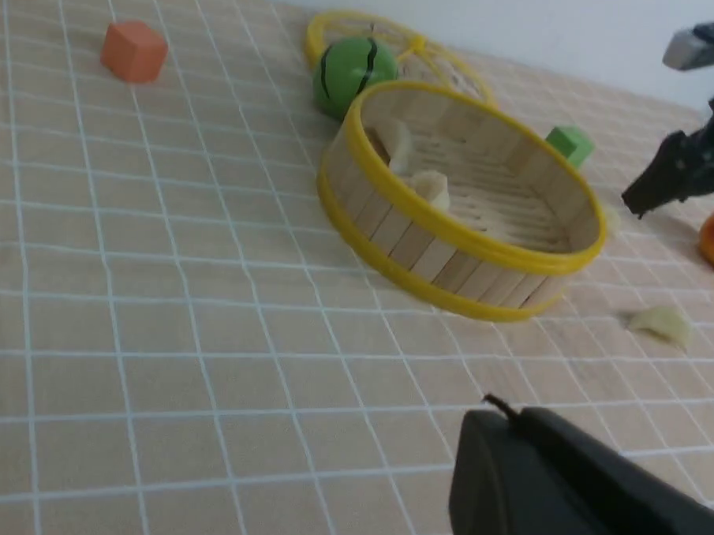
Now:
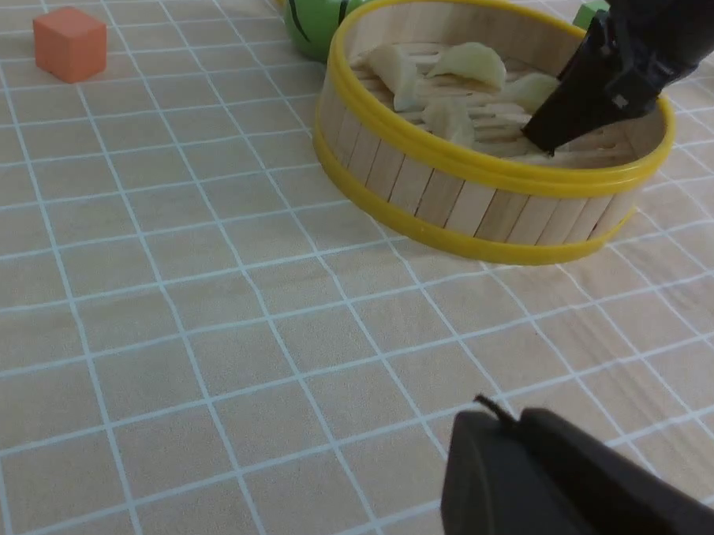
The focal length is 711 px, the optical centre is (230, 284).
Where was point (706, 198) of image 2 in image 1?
[620, 303]
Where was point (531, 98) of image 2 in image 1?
[498, 189]
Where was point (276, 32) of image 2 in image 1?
[302, 86]
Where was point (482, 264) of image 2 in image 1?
[432, 307]
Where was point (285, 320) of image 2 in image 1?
[270, 310]
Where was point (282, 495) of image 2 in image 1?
[245, 437]
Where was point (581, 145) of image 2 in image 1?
[530, 235]
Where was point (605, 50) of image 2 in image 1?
moved
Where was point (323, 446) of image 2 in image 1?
[284, 410]
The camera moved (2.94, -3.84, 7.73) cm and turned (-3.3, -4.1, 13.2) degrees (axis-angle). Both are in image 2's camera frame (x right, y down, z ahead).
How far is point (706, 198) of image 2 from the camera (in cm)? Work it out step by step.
In image 1: (620, 303)
Lens distortion: small
With the camera's turn undone = (620, 303) rotated by (3.3, 4.1, -13.2) degrees = (679, 162)
Shift in y = 162 − 198 = -36 px
Pixels from centre = 162 − 284 = -122 px
Depth = (focal length × move down − pixels from centre × move ahead) / shift = (711 × (-3.84) − (-122) × 7.73) / (-36) = (-2730.24 − (-943.06)) / (-36) = -1787.18 / (-36) = 49.6 cm
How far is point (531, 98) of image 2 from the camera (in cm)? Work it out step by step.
In image 1: (498, 189)
Lens distortion: small
With the camera's turn undone = (498, 189) rotated by (3.3, 4.1, -13.2) degrees = (526, 76)
Shift in y = 76 − 98 = -22 px
Pixels from centre = 76 − 284 = -208 px
Depth = (focal length × move down − pixels from centre × move ahead) / shift = (711 × (-3.84) − (-208) × 7.73) / (-22) = (-2730.24 − (-1607.84)) / (-22) = -1122.4 / (-22) = 51.0 cm
